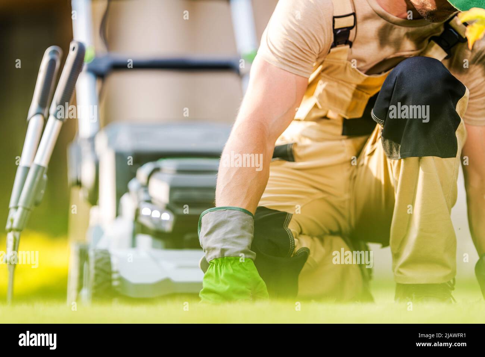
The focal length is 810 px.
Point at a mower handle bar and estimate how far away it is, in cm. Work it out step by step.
Position in the image: (160, 63)
Endpoints: (87, 64), (237, 64)
Size in the image = 237 - 87 = 150 px
Actual size ≈ 38.5 cm
Depth = focal length * actual size / size in the image = 810 * 38.5 / 150 = 207.9 cm
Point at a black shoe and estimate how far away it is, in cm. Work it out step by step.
Position in the image: (425, 292)
Endpoints: (396, 293), (454, 289)
Size in the image = sqrt((454 - 396)^2 + (293 - 289)^2) = 58 px
Actual size ≈ 10.0 cm
Depth = focal length * actual size / size in the image = 810 * 10.0 / 58 = 139.7 cm
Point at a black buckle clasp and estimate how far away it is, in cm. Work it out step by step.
Position in the image: (448, 39)
Endpoints: (444, 59), (452, 18)
Size in the image = sqrt((452 - 444)^2 + (59 - 18)^2) = 42 px
Actual size ≈ 7.6 cm
Depth = focal length * actual size / size in the image = 810 * 7.6 / 42 = 146.6 cm
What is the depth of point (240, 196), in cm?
134.1
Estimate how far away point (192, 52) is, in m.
2.180
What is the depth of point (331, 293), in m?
1.542
